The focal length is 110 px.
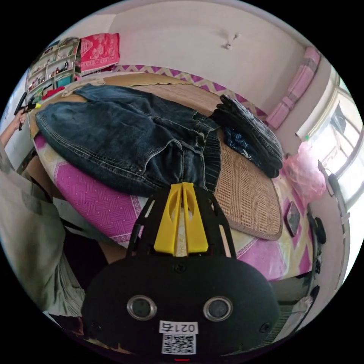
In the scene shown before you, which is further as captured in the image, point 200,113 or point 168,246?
point 200,113

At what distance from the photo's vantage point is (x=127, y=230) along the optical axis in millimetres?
184

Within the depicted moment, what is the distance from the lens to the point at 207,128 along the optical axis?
38.0cm

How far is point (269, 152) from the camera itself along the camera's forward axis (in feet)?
1.28

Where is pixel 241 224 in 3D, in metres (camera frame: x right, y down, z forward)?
(0.155, 0.101, 0.254)

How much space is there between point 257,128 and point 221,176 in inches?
13.22

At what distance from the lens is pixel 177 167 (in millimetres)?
252

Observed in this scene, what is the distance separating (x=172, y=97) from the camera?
594 mm

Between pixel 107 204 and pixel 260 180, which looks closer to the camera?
pixel 107 204

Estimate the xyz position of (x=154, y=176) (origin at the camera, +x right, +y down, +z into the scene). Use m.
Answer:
(-0.063, -0.022, 0.232)

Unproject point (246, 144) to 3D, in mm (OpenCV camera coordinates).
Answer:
(287, -190, 420)

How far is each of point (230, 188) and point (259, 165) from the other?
291mm

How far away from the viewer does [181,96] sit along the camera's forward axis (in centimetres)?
66.8

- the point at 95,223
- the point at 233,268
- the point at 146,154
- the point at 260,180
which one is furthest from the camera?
the point at 260,180

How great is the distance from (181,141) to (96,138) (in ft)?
0.82

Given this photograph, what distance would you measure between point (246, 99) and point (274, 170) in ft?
6.30

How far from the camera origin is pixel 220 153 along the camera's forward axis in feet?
1.09

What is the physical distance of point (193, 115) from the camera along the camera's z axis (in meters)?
0.44

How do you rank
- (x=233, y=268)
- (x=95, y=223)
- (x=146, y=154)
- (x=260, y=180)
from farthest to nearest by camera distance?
(x=260, y=180) → (x=146, y=154) → (x=95, y=223) → (x=233, y=268)

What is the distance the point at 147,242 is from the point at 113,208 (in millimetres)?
177

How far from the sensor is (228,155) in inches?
15.74

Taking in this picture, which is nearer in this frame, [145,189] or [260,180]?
[145,189]

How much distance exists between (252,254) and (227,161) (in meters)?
0.32
